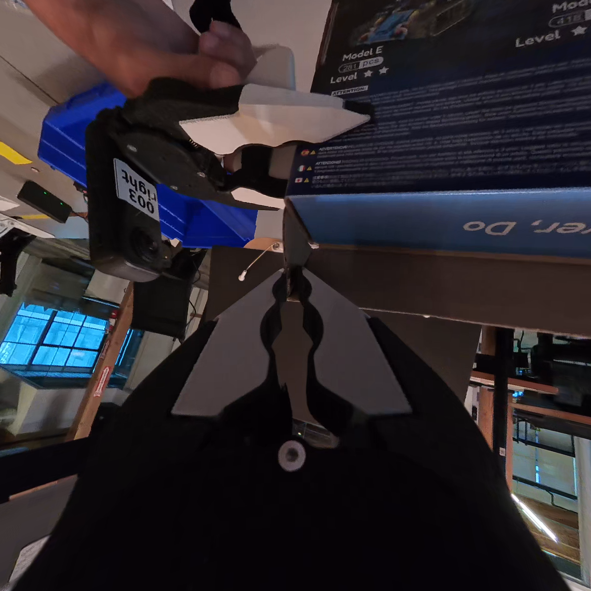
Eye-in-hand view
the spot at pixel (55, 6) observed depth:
14 cm
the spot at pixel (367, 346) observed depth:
8 cm
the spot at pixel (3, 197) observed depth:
85 cm
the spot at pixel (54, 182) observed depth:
66 cm
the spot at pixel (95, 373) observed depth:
374 cm
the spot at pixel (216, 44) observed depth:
16 cm
